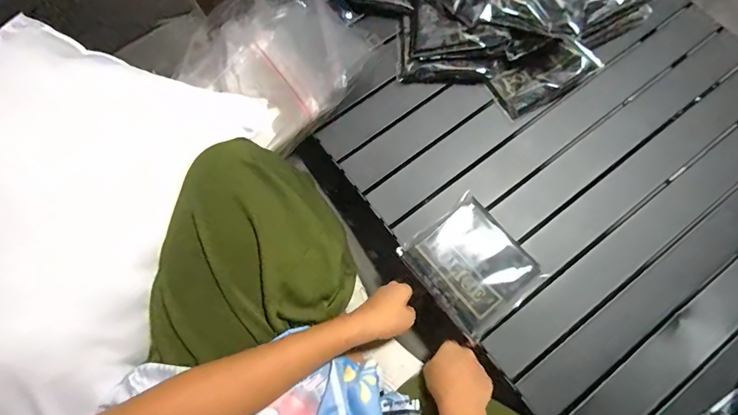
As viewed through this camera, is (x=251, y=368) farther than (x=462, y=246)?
No

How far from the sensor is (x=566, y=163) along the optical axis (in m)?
0.531

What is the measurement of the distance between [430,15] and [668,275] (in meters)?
0.467

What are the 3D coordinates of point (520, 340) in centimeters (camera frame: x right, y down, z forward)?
(18.3, 16.1, 47.0)

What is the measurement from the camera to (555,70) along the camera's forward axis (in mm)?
547

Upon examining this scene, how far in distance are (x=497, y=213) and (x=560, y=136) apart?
0.147 m

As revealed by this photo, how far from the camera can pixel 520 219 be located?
50.8cm

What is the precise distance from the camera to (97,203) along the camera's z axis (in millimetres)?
435

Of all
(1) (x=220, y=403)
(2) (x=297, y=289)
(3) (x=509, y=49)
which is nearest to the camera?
(1) (x=220, y=403)

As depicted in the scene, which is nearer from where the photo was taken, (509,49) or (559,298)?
(559,298)

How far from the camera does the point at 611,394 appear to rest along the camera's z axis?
0.446m

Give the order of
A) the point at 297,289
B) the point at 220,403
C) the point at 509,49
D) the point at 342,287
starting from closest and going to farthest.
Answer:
1. the point at 220,403
2. the point at 297,289
3. the point at 342,287
4. the point at 509,49

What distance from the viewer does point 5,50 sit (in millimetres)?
453

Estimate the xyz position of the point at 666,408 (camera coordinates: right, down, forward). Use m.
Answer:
(0.337, 0.227, 0.440)

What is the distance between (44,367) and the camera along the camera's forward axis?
0.375 meters

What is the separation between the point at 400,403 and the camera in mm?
432

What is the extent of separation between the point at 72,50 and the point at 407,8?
462 millimetres

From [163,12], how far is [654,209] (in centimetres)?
80.9

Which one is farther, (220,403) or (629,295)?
(629,295)

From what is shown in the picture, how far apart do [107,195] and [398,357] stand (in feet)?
1.302

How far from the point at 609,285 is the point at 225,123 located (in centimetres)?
53.7

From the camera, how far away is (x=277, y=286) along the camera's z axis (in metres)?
0.412

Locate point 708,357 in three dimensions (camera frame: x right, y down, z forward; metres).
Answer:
(0.397, 0.176, 0.454)
